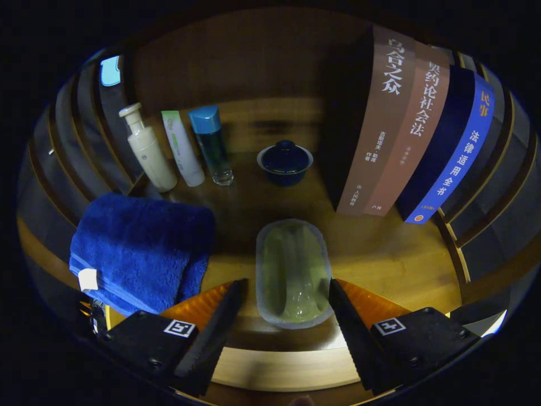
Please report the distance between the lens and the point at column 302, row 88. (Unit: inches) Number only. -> 9
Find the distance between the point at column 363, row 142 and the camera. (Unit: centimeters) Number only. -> 14
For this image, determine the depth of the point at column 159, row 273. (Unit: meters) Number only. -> 0.13
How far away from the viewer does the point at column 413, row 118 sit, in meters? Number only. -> 0.11
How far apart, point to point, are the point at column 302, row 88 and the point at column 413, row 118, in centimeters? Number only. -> 19
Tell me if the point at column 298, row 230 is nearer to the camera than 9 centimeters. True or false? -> false
